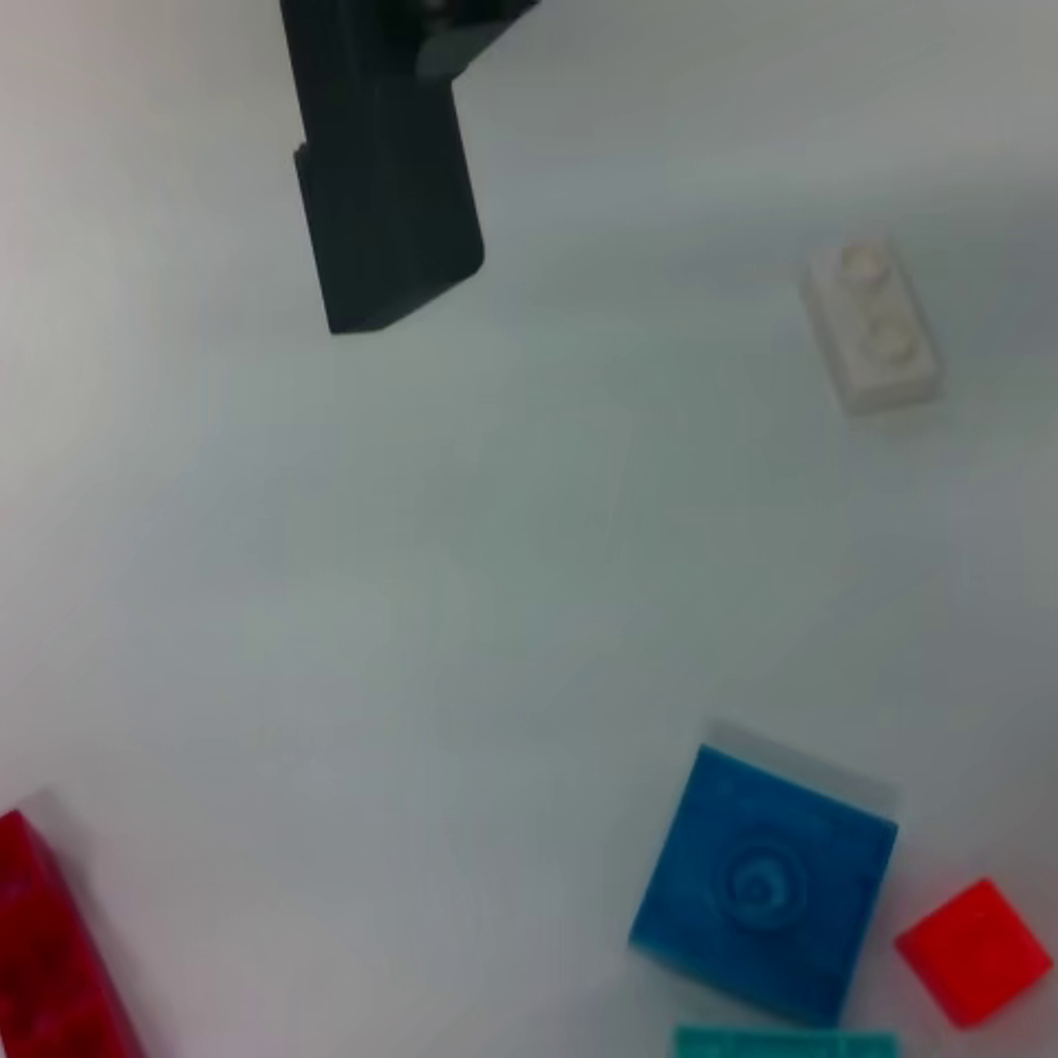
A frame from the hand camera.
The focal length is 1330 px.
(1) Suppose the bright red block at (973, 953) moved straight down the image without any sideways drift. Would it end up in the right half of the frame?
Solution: Yes
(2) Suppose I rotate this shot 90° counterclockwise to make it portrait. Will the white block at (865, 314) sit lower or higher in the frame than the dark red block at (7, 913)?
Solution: Higher
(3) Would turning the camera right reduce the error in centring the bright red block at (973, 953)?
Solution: Yes
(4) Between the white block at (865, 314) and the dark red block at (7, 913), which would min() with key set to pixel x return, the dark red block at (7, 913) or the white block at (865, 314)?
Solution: The dark red block
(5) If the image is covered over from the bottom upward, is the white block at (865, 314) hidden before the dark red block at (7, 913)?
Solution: No
